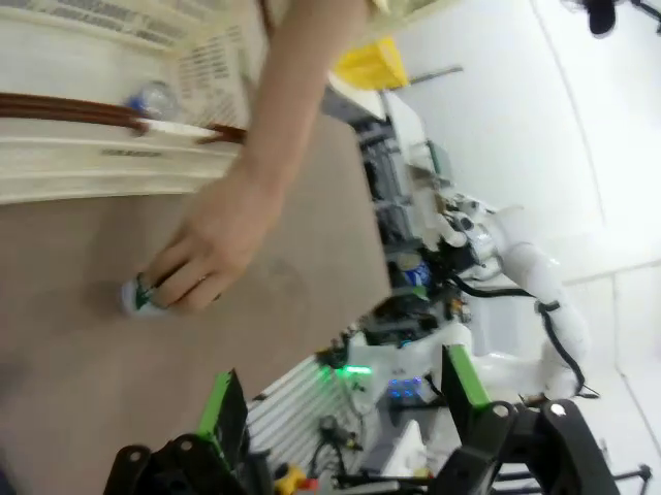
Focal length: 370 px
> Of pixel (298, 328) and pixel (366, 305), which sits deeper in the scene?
pixel (366, 305)
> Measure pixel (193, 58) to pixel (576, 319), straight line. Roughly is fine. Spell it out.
ninety-nine centimetres
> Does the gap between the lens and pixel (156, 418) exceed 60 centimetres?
no
